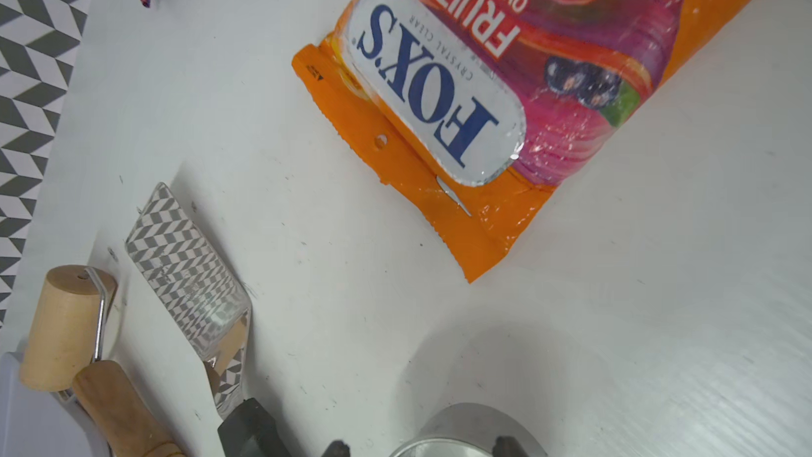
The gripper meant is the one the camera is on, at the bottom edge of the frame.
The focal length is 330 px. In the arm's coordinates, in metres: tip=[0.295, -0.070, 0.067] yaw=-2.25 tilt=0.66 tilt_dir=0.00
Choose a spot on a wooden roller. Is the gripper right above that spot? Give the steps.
Wooden roller: pixel (65, 330)
Going straight down, the gripper lands at: (406, 449)
Error right in the picture ≈ -0.291 m
Error up in the picture ≈ 0.002 m
Picture right, in the arm's axes = (cos(yaw), sin(yaw)) = (cos(-2.25), sin(-2.25)) = (-0.628, -0.778)
Picture up, in the arm's axes = (-sin(yaw), cos(yaw)) = (0.778, -0.628)
Move = error right × picture right + error up × picture up = -0.291 × (-0.628, -0.778) + 0.002 × (0.778, -0.628) = (0.184, 0.225) m
Target = tip + move = (0.295, -0.070) + (0.184, 0.225) = (0.479, 0.155) m
Distance to move = √(0.184² + 0.225²) = 0.291 m
Lined up (within 0.02 m)? 0.291 ≥ 0.02, so no
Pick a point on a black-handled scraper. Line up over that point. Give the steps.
Black-handled scraper: pixel (188, 265)
Going straight down, the gripper lands at: (406, 449)
Error right in the picture ≈ -0.168 m
Error up in the picture ≈ 0.048 m
Picture right, in the arm's axes = (cos(yaw), sin(yaw)) = (cos(-2.25), sin(-2.25)) = (-0.628, -0.778)
Picture up, in the arm's axes = (-sin(yaw), cos(yaw)) = (0.778, -0.628)
Move = error right × picture right + error up × picture up = -0.168 × (-0.628, -0.778) + 0.048 × (0.778, -0.628) = (0.143, 0.101) m
Target = tip + move = (0.295, -0.070) + (0.143, 0.101) = (0.438, 0.031) m
Distance to move = √(0.143² + 0.101²) = 0.175 m
Lined up before moving (within 0.02 m)? 0.175 ≥ 0.02, so no
